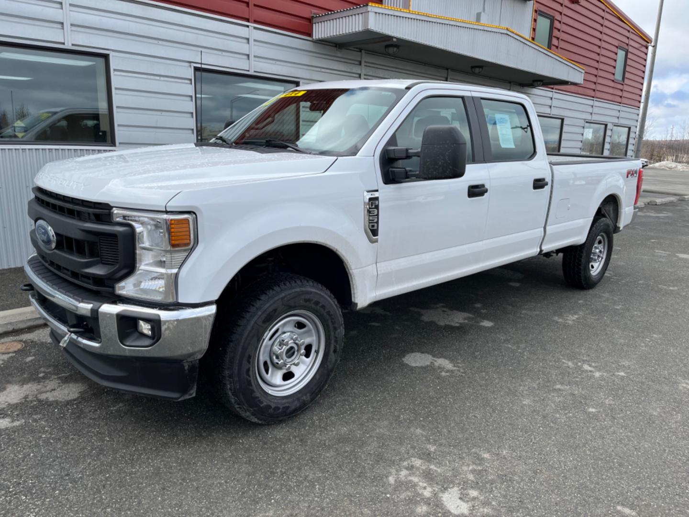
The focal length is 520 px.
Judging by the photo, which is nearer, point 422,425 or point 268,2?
point 422,425

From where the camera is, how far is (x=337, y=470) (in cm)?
265

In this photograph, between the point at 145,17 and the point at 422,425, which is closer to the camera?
the point at 422,425

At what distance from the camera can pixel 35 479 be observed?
8.27ft

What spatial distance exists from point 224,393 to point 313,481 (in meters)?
0.66

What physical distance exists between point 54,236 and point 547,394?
3167mm

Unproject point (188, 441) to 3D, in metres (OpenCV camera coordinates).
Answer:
(-0.85, 1.00, 2.87)

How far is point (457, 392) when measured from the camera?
347 cm

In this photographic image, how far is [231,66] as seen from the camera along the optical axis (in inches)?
289

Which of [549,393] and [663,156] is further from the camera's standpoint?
[663,156]

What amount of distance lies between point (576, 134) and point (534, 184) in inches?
485

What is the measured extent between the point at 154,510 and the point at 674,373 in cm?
364

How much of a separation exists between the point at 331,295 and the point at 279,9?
19.8ft

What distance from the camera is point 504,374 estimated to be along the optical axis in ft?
12.3

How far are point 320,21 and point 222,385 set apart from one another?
681 centimetres

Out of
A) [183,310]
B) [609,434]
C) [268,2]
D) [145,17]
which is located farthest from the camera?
[268,2]

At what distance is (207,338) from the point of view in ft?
8.47

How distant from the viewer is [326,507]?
2.39 m

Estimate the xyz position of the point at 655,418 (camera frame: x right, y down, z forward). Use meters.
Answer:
(1.91, 0.98, 3.22)

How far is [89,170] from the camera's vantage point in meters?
2.86

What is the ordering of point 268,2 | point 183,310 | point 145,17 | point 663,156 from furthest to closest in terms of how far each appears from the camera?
point 663,156 → point 268,2 → point 145,17 → point 183,310

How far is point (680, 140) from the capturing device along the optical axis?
55781mm

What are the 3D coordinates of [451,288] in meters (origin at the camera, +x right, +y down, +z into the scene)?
(1.21, 0.34, 5.91)
